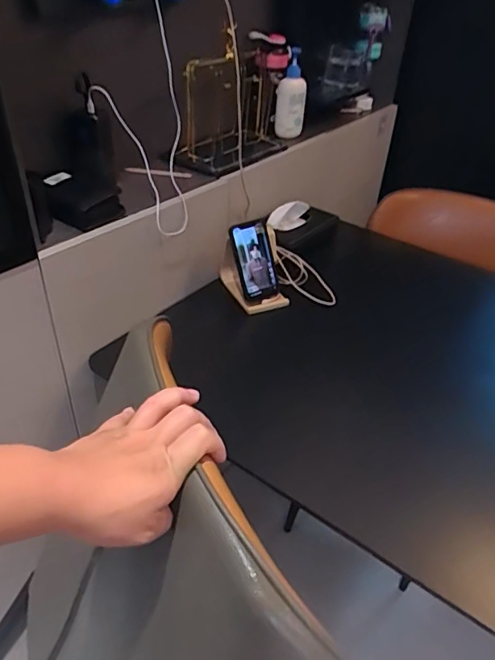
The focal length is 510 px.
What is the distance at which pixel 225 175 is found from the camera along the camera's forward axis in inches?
39.12

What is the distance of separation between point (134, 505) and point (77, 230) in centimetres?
55.9

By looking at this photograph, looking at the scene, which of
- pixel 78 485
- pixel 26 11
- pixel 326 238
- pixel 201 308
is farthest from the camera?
pixel 326 238

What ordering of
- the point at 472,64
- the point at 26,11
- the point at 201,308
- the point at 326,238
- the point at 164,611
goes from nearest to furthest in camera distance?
the point at 164,611 < the point at 26,11 < the point at 201,308 < the point at 326,238 < the point at 472,64

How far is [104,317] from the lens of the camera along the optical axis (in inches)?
35.33

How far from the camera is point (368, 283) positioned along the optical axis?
129.9cm

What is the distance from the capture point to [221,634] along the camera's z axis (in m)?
0.338

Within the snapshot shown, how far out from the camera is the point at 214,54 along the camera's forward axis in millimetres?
917

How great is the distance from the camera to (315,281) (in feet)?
3.393

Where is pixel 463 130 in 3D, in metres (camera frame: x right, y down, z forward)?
(0.622, -0.574, 1.475)

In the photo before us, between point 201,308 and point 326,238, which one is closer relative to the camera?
point 201,308

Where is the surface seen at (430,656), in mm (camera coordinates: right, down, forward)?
(438, 784, 1204)

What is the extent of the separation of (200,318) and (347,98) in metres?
0.708

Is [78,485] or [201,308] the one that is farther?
[201,308]

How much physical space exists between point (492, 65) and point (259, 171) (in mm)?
742

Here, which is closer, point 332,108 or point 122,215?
point 122,215

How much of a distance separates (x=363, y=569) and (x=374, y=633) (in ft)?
0.491

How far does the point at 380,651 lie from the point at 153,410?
1.201 metres

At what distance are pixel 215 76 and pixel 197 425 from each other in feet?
2.649

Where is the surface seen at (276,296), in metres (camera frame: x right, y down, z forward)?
(0.058, -0.065, 1.008)

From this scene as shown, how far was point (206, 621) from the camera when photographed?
1.142ft

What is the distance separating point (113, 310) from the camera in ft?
2.970

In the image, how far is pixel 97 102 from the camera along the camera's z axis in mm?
817
